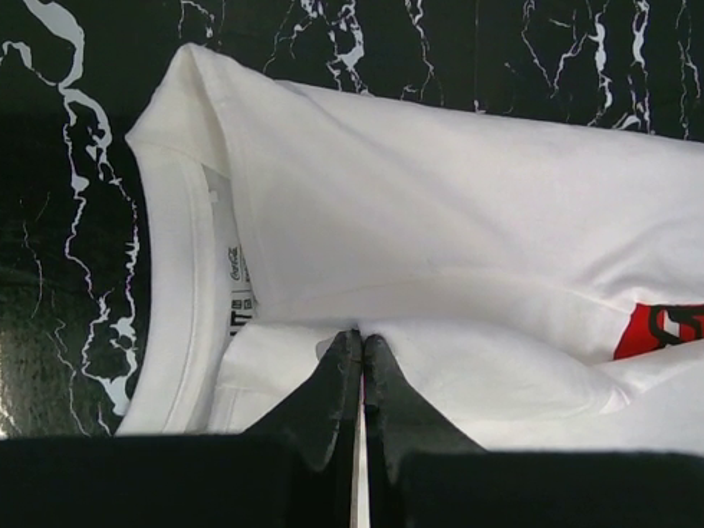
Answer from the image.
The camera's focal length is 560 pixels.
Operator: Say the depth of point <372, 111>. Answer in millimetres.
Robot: The camera is 296 millimetres from point <372, 111>.
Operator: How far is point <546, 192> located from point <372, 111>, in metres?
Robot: Just about 0.121 metres.
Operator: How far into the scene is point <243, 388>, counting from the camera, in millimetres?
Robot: It's 285 millimetres away.
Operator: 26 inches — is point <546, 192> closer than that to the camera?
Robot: Yes
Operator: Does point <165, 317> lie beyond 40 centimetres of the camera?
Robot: No
